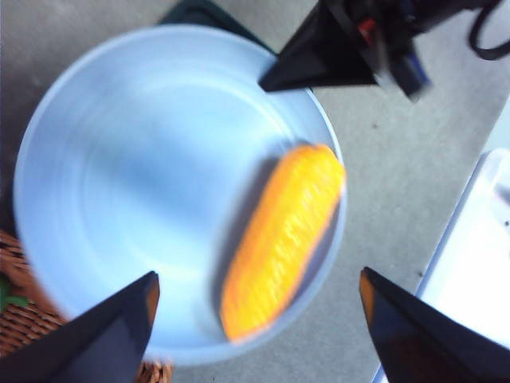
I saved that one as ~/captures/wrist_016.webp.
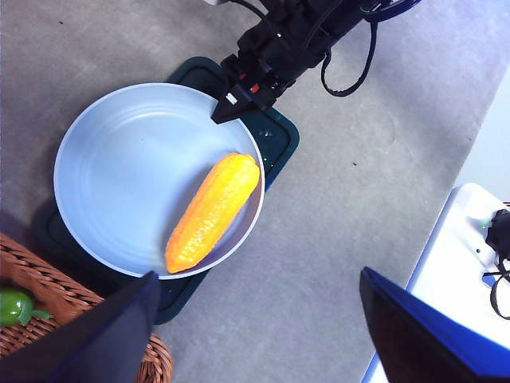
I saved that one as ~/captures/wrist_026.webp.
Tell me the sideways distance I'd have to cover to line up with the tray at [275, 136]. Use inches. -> 0.6 inches to the right to line up with the tray at [275, 136].
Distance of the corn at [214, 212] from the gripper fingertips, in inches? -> Close to 9.0 inches.
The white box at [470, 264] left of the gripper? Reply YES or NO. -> NO
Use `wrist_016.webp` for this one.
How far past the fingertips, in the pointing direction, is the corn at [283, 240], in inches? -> About 4.6 inches, forward only.
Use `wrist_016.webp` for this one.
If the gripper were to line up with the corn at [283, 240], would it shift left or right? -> Looks like right.
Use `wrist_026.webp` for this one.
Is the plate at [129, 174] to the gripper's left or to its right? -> Left, judging by the image.
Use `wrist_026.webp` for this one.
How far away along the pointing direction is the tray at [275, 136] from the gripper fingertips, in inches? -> Roughly 12.7 inches ahead of the tips.
